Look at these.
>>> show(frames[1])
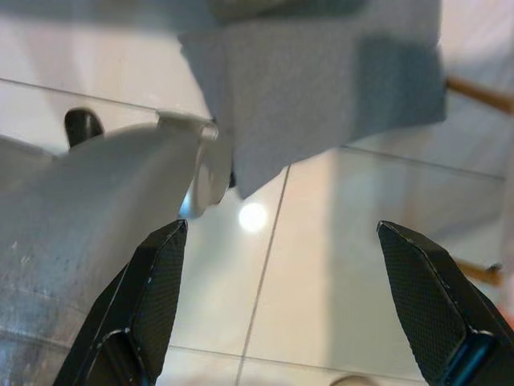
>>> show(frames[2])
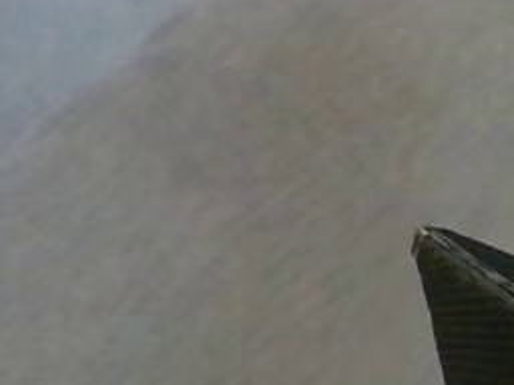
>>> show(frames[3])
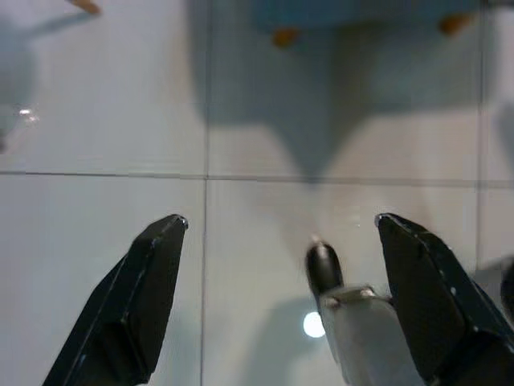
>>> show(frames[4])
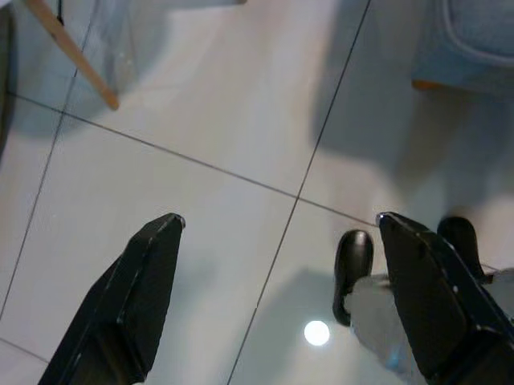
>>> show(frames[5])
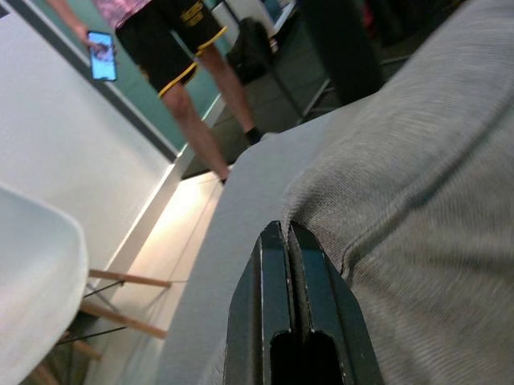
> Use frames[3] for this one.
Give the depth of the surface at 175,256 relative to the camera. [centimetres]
10.1 centimeters
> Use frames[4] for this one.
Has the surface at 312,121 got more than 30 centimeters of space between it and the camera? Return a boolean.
True
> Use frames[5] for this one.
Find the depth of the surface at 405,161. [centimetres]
10.8 centimeters
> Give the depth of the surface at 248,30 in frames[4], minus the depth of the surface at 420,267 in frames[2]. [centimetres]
59.7 centimeters
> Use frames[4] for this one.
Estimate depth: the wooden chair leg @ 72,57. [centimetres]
60.7 centimeters
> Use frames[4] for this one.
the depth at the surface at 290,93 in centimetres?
70.4 centimeters
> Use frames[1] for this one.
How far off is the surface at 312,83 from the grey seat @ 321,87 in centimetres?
2.2 centimeters
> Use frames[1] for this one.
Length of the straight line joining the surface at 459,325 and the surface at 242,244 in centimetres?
63.5 centimeters
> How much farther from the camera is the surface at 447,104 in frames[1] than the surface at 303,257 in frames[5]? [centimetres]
53.9 centimeters
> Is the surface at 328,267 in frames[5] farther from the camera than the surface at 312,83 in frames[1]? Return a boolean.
False
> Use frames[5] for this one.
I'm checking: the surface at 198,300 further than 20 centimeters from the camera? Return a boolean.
True
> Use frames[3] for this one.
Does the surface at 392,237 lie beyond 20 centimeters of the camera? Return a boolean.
False
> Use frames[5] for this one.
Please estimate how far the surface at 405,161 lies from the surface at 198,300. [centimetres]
46.8 centimeters
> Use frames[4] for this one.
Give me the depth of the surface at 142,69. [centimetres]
75.7 centimeters
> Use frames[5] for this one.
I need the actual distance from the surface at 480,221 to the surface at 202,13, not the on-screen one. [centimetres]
116.7 centimeters
